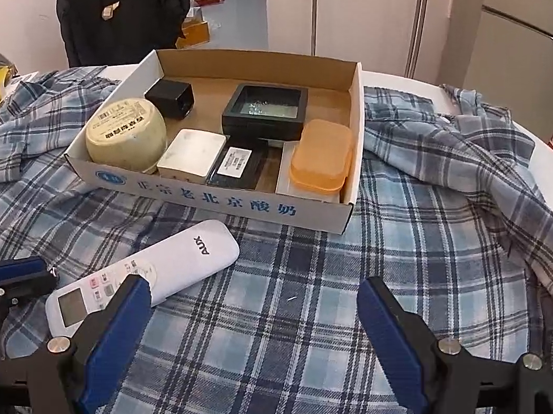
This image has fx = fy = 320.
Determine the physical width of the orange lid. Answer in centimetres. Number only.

4.1

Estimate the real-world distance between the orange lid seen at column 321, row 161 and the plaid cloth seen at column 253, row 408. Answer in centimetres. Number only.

16.6

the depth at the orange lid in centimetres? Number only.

22.2

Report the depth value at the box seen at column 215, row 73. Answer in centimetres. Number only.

35.4

